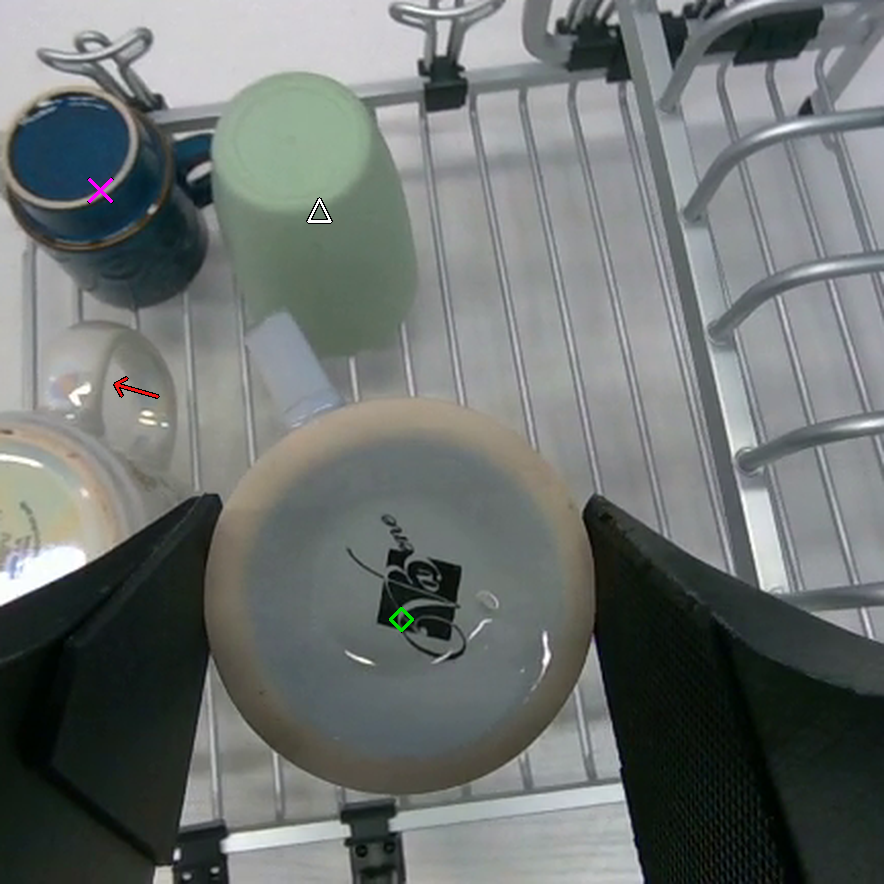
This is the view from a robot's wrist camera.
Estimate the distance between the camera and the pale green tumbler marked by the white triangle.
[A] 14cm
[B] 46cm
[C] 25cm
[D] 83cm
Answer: C
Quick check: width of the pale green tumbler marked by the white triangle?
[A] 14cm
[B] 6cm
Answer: B
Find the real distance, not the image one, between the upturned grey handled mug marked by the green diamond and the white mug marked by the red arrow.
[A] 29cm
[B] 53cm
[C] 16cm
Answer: C
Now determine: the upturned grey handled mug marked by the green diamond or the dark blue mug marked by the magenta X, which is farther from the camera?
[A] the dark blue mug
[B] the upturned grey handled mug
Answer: A
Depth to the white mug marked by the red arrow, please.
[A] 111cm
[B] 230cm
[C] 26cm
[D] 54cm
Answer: C
